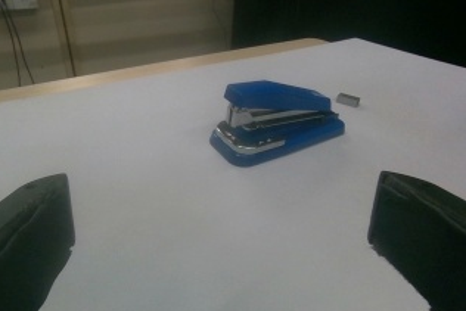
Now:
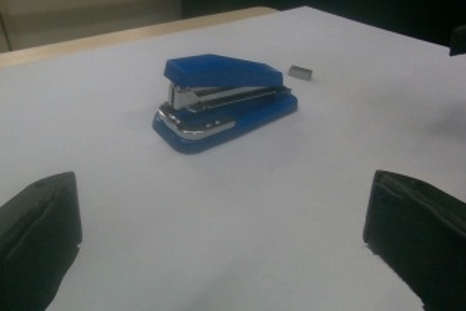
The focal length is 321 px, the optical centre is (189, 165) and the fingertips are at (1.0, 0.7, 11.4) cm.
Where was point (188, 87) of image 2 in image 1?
[245, 108]
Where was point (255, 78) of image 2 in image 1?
[305, 103]
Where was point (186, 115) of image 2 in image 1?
[241, 133]
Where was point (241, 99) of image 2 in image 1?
[291, 121]
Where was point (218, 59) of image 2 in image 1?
[273, 85]
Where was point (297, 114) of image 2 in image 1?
[344, 136]
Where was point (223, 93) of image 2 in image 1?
[275, 115]
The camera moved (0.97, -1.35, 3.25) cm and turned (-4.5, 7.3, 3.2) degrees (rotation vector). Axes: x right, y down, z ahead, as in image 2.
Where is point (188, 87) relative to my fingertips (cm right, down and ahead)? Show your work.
Match in image 1: (245, 108)
Lens distortion: small
Without the rotation = (245, 108) rotated by (4.5, -7.3, -3.2) degrees = (200, 81)
Disparity in x = 200 - 188 = 12 px
Pixels from centre = 200 - 189 = 11 px
Depth = (focal length * move right - pixels from centre * move ahead) / disparity = (321 * 0.97 - 11 * 3.25) / 12 = (311.37 - 35.75) / 12 = 275.62 / 12 = 23.0 cm
Right of the camera = (x - centre x) * depth / focal length = (188 - 189) * 23.0 / 321 = -0.1 cm
Down from the camera = (y - centre y) * depth / focal length = (87 - 165) * 23.0 / 321 = -5.6 cm
Offset = (right, down, depth) - fingertips = (-0.1, -5.6, 23.0) - (1.0, 0.7, 11.4) = (-1.1, -6.3, 11.6) cm
Is that point where the fingertips would close? no
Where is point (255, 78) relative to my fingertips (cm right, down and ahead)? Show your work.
Match in image 1: (305, 103)
Lens distortion: small
Without the rotation = (305, 103) rotated by (4.5, -7.3, -3.2) degrees = (258, 74)
Disparity in y = 74 - 78 = -4 px, too small to triangulate
Depth by eye ~ 26.4 cm
Right of the camera = (x - centre x) * depth / focal length = (255 - 189) * 26.4 / 321 = 5.4 cm
Down from the camera = (y - centre y) * depth / focal length = (78 - 165) * 26.4 / 321 = -7.2 cm
Offset = (right, down, depth) - fingertips = (5.4, -7.2, 26.4) - (1.0, 0.7, 11.4) = (4.4, -7.9, 15.0) cm
Is that point where the fingertips would close? no
